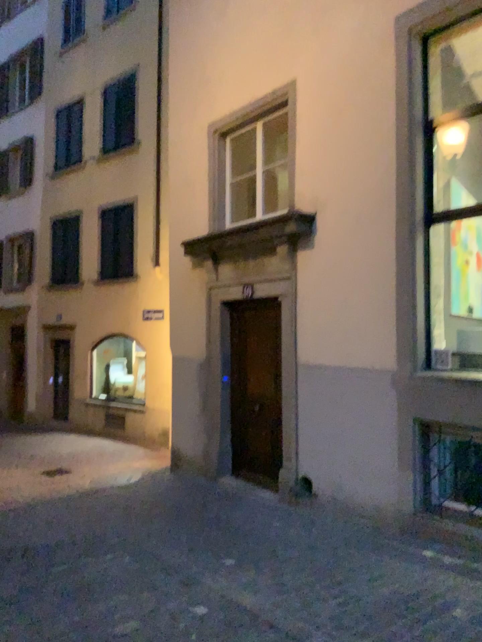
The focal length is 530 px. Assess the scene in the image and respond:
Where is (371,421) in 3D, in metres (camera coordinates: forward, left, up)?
(4.88, -1.21, -0.98)

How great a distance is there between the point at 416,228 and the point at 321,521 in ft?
8.87

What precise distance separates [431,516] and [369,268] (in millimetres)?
2215

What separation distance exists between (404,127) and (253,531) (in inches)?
146

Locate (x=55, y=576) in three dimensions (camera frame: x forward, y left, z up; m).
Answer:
(3.70, 1.28, -1.83)

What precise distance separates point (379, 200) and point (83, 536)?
394cm

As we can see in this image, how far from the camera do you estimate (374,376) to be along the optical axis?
4859 mm

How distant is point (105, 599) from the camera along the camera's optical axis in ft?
10.9

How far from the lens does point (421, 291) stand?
183 inches

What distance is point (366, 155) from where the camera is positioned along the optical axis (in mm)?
4949

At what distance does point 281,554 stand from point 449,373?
6.58ft

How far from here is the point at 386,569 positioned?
12.0ft

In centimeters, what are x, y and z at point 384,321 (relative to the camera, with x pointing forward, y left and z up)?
(482, -130, -6)

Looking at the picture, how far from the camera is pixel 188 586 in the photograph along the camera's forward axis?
349 centimetres

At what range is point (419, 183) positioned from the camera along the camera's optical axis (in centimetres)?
464

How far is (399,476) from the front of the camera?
472 centimetres

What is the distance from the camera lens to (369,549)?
4043 millimetres
